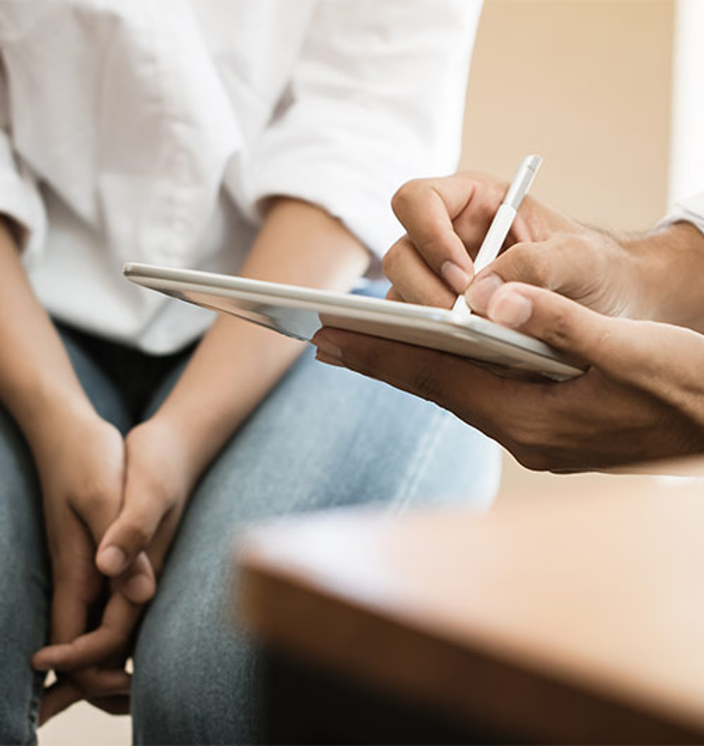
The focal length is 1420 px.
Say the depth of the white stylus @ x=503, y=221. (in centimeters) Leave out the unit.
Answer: 80.1
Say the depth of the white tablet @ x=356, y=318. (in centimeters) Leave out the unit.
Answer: 64.2
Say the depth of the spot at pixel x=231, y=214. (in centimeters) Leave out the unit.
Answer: 108.0
